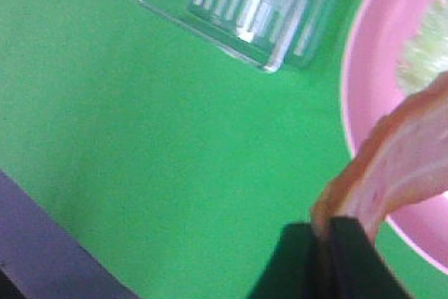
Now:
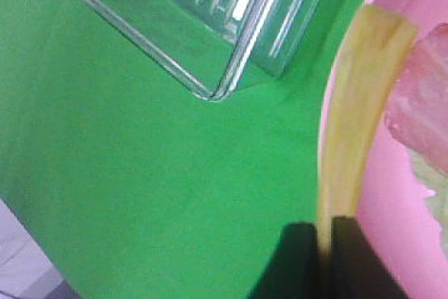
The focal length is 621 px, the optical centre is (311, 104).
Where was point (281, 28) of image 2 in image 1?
[305, 34]
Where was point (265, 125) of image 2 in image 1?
[293, 105]
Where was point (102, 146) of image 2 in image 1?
[154, 149]
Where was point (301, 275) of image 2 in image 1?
on the gripper
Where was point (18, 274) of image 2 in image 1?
out of view
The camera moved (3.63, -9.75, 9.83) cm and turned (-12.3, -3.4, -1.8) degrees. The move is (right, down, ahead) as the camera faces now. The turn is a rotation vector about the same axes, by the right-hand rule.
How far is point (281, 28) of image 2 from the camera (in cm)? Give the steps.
Match in image 1: (305, 34)
Lens distortion: small
Without the rotation = (305, 34) rotated by (12.3, 3.4, 1.8) degrees = (347, -106)
Shift in y = -106 − 28 = -134 px
Pixels from centre = -106 − 104 = -210 px
Depth = (focal length × move down − pixels from centre × move ahead) ÷ shift = (621 × (-9.75) − (-210) × 9.83) ÷ (-134) = (-6054.75 − (-2064.3)) ÷ (-134) = -3990.45 ÷ (-134) = 29.8 cm
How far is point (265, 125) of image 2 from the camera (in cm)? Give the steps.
Match in image 1: (293, 105)
Lens distortion: small
Without the rotation = (293, 105) rotated by (12.3, 3.4, 1.8) degrees = (332, -30)
Shift in y = -30 − 125 = -155 px
Pixels from centre = -30 − 104 = -134 px
Depth = (focal length × move down − pixels from centre × move ahead) ÷ shift = (621 × (-9.75) − (-134) × 9.83) ÷ (-155) = (-6054.75 − (-1317.22)) ÷ (-155) = -4737.53 ÷ (-155) = 30.6 cm
